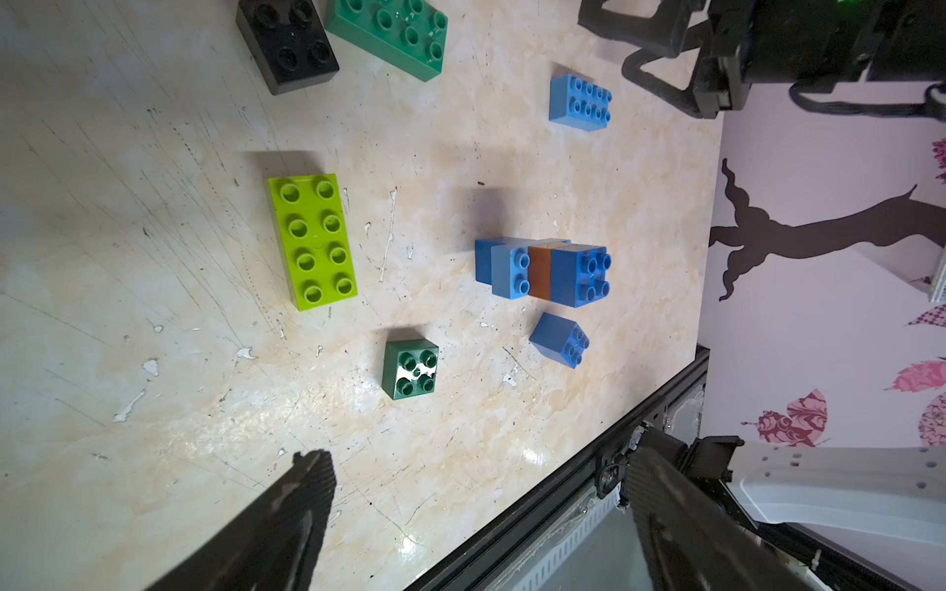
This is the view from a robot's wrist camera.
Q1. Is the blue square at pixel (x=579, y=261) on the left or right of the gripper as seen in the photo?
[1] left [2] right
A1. [2]

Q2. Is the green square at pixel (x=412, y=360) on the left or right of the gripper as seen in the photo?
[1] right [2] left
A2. [2]

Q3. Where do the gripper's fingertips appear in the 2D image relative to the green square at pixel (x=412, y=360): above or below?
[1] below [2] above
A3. [1]

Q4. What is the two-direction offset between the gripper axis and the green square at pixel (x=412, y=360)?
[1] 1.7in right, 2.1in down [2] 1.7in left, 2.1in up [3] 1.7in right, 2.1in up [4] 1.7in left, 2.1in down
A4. [4]

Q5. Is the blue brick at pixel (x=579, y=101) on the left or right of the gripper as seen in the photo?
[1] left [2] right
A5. [2]

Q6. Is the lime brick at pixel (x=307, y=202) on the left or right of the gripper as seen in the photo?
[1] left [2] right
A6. [1]

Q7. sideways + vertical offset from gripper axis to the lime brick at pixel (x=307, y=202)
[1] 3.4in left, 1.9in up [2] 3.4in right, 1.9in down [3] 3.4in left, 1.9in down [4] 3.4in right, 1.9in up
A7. [1]

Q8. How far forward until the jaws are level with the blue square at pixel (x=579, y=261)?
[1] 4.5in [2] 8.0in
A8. [1]

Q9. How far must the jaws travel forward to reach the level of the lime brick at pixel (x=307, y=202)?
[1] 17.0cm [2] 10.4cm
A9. [2]

